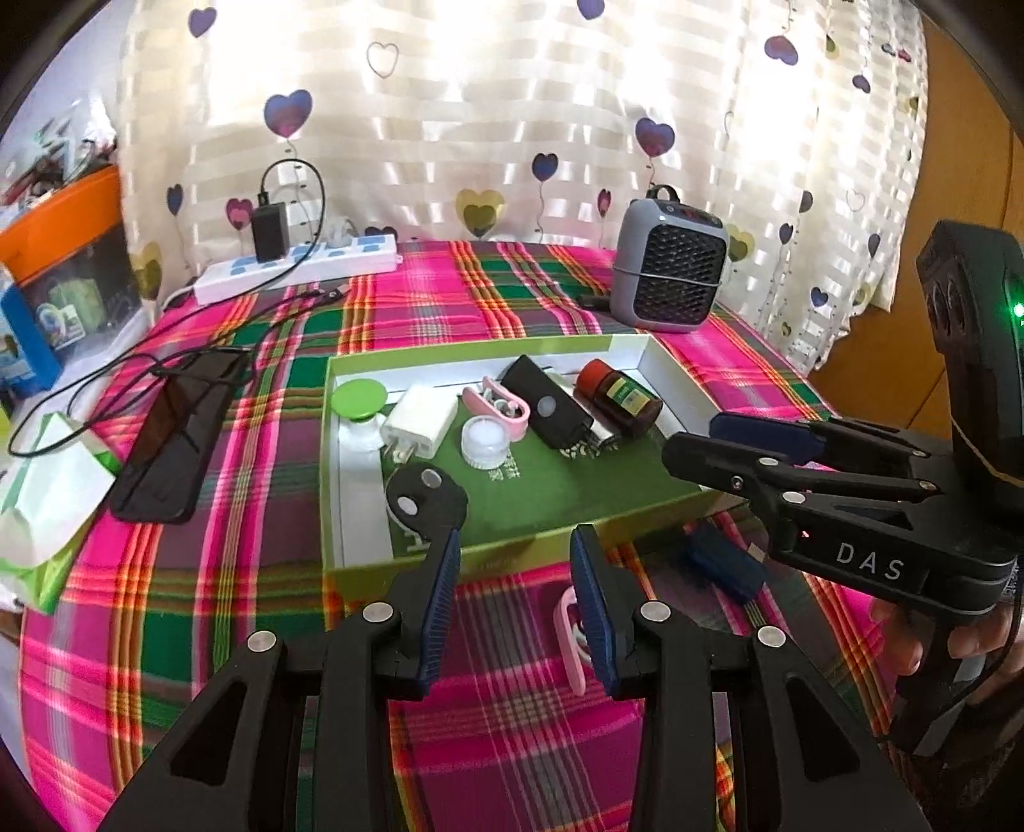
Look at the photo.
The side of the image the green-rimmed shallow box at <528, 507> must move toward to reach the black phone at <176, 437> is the left.
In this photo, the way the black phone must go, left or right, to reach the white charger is right.
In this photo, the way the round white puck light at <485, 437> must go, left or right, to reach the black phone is left.
